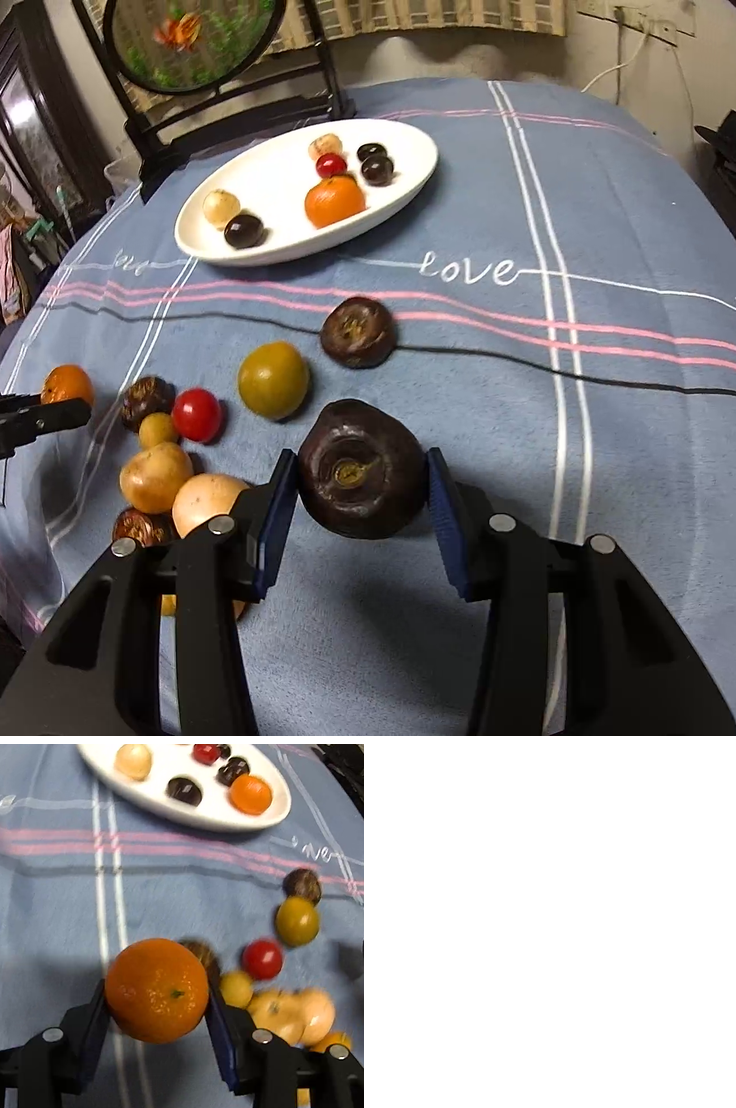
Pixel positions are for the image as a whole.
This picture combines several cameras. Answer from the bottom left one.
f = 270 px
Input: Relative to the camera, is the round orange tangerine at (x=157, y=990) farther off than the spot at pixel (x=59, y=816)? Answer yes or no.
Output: No
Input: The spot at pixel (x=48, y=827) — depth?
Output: Maybe 0.18 m.
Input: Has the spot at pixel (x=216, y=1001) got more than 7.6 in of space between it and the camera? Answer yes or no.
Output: No
